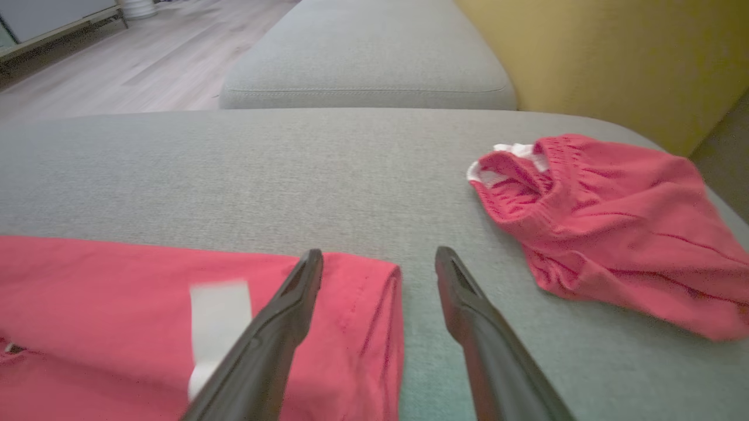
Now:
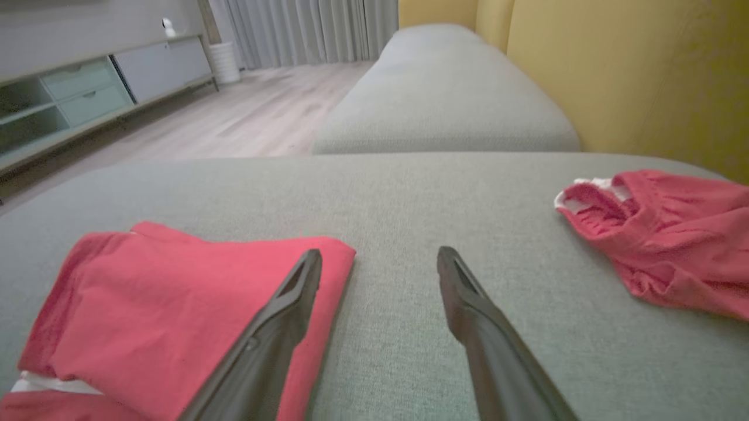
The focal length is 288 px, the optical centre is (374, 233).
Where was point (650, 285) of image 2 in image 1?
[558, 277]
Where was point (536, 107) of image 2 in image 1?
[473, 56]
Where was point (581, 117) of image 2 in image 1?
[518, 69]
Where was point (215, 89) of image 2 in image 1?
[124, 25]
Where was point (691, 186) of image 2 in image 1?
[615, 155]
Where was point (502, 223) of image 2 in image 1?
[409, 200]
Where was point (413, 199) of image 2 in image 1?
[310, 171]
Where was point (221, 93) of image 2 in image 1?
[131, 30]
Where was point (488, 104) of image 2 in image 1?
[421, 51]
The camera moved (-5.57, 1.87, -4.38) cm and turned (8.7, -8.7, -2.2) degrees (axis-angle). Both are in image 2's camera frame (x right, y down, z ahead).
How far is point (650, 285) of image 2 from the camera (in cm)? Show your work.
In image 1: (558, 277)
Lens distortion: too large to triangulate
Depth ~ 18.7 cm
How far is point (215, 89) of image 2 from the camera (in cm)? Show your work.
In image 1: (124, 25)
Lens distortion: too large to triangulate
Depth ~ 281.4 cm
